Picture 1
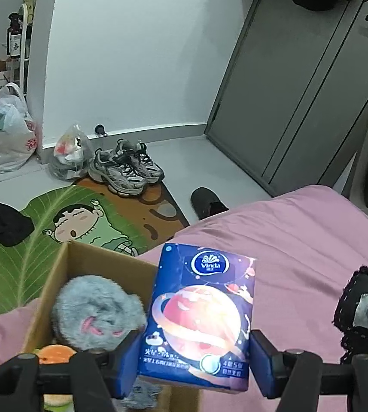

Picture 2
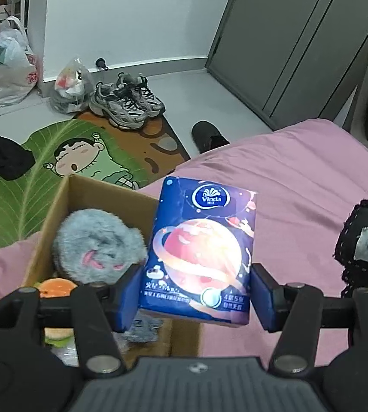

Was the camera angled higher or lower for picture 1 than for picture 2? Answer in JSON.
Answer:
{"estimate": "higher"}
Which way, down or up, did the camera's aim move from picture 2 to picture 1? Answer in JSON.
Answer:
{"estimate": "up"}
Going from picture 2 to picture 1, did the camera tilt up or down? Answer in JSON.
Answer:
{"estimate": "up"}
